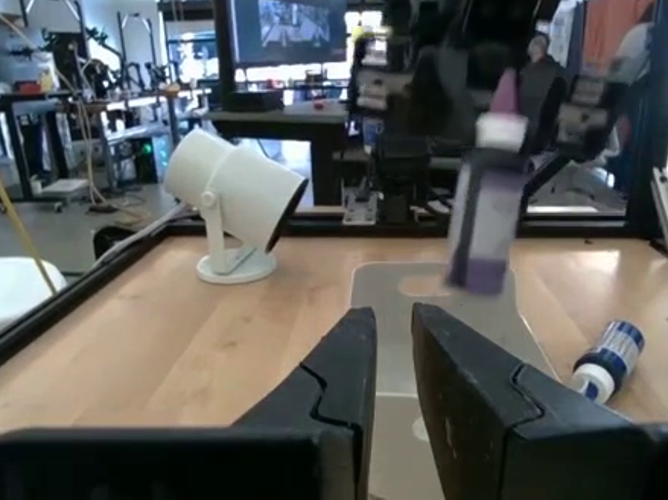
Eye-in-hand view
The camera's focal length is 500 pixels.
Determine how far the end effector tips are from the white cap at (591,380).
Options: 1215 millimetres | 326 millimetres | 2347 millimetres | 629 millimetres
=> 326 millimetres
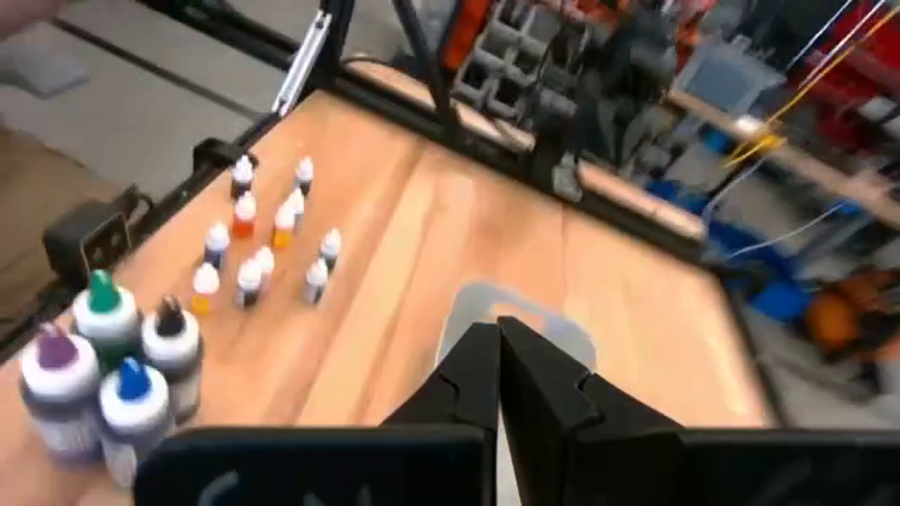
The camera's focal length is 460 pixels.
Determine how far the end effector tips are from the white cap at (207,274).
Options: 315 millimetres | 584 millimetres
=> 315 millimetres
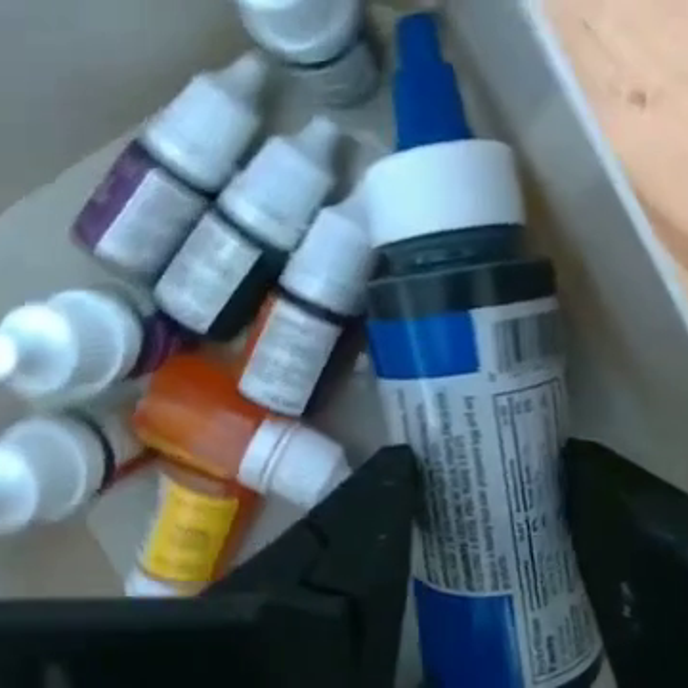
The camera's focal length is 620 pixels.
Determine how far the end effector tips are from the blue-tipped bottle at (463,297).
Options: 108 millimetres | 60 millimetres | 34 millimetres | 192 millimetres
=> 34 millimetres
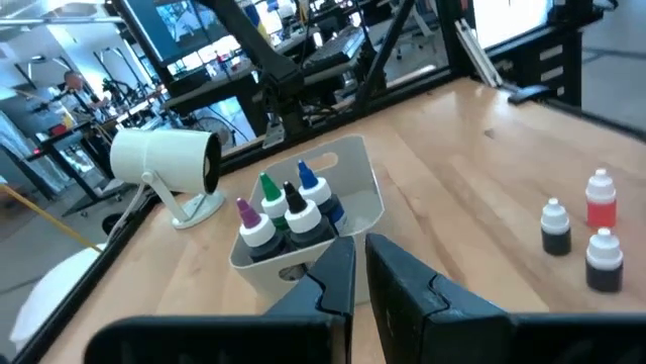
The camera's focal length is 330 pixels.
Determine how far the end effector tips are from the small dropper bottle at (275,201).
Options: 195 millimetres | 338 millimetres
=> 195 millimetres
